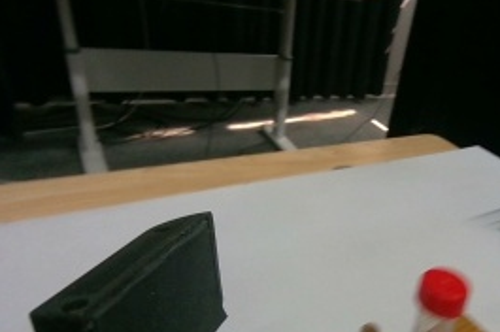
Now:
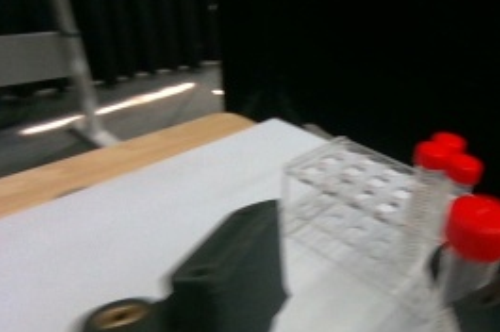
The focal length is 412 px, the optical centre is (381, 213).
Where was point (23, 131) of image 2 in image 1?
[229, 126]
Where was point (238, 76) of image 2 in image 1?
[405, 110]
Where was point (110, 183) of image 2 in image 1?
[373, 166]
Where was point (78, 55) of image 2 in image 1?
[286, 75]
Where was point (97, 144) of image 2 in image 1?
[278, 146]
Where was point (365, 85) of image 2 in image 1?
out of view
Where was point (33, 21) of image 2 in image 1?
[257, 46]
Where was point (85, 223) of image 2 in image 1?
[365, 188]
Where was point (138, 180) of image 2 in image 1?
[391, 168]
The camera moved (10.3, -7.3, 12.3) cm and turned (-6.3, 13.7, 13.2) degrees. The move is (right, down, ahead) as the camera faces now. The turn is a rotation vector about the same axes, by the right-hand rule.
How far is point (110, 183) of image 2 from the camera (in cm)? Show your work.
In image 1: (373, 166)
Lens distortion: small
Without the rotation = (373, 166) rotated by (6.3, -13.7, -13.2) degrees = (255, 132)
Shift in x = 255 - 110 = 145 px
Pixels from centre = 255 - 381 = -126 px
Depth = (focal length * move right - pixels from centre * move ahead) / shift = (412 * 10.3 - (-126) * 12.3) / 145 = (4243.6 - (-1549.8)) / 145 = 5793.4 / 145 = 40.0 cm
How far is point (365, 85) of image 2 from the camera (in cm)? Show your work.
In image 1: out of view, so can't triangulate
Estimated depth: about 115.6 cm
